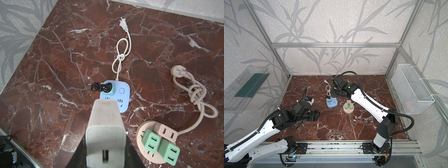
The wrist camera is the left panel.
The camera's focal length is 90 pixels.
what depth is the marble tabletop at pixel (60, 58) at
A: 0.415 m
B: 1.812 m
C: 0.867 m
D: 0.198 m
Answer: A: 0.415 m
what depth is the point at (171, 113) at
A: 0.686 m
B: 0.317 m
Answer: B: 0.317 m
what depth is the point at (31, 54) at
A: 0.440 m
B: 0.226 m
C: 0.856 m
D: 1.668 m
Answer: A: 0.440 m
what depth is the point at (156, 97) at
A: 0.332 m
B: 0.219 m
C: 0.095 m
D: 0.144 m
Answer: A: 0.332 m
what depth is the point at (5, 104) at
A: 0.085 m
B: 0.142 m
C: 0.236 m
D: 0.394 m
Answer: D: 0.394 m
